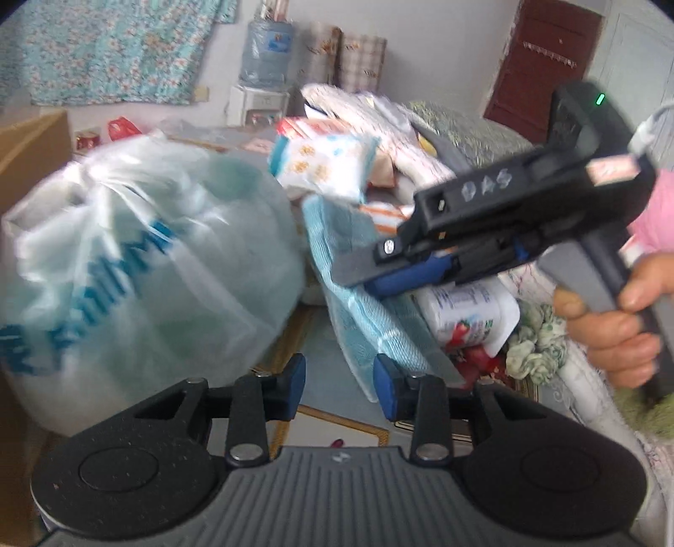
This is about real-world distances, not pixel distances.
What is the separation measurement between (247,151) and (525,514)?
0.484 meters

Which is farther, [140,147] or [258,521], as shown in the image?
[140,147]

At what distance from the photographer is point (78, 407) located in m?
0.107

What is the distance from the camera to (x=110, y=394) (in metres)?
0.114

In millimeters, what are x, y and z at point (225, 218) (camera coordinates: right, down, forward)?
(-60, -37, 157)

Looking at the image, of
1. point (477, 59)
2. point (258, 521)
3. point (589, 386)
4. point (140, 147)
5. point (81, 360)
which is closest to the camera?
point (258, 521)

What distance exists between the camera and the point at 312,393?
0.210 meters

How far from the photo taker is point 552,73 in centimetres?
157.6

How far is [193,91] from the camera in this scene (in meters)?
1.346

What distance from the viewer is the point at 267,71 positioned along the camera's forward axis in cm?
130.8

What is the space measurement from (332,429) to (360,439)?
2.0cm

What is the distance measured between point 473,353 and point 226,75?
182.4cm

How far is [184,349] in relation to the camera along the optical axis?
0.140 meters

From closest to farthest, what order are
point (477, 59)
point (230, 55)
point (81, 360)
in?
point (81, 360) → point (230, 55) → point (477, 59)

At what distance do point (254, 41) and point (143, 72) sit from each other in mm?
597

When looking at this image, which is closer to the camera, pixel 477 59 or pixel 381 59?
pixel 381 59

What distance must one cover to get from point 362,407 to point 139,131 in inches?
68.14

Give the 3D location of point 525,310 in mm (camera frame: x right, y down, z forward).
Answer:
(165, 19, 250)

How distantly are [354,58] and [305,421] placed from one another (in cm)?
186.9

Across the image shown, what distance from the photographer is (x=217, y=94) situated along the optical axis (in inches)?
56.42

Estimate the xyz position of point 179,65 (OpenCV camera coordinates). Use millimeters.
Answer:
(-835, -1160, 1186)

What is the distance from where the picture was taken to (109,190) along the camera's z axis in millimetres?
135

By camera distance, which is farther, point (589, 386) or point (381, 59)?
point (381, 59)
